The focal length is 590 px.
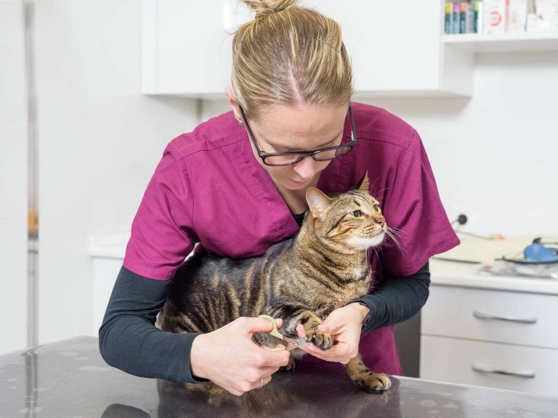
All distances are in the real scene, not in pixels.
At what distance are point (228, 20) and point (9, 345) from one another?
1.43 metres

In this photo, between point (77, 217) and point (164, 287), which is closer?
point (164, 287)

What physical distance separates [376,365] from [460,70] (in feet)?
4.42

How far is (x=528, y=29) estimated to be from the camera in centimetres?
207

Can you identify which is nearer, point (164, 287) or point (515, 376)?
point (164, 287)

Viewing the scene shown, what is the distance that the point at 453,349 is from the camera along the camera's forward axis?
1.95 metres

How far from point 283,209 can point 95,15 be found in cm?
150

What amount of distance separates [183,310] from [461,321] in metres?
1.11

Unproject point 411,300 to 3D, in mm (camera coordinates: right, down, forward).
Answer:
(257, 178, 1137)

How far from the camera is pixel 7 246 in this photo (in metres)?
1.95

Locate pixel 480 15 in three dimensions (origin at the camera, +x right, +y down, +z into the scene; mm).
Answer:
(728, -698, 2117)

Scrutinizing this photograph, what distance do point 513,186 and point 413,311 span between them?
1.40 m

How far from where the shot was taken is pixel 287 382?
106cm

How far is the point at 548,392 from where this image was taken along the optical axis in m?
1.83

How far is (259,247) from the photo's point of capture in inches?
45.1

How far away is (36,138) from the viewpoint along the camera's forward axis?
202cm

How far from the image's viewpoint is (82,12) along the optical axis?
2.18 m

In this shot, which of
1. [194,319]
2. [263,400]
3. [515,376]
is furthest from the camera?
[515,376]

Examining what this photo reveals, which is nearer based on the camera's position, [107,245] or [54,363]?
[54,363]

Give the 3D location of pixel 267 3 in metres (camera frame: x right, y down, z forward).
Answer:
(-0.02, -0.36, 1.04)

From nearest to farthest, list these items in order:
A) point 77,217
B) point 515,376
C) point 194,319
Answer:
point 194,319 < point 515,376 < point 77,217

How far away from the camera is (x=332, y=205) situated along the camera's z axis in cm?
113

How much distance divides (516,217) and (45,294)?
5.94 ft
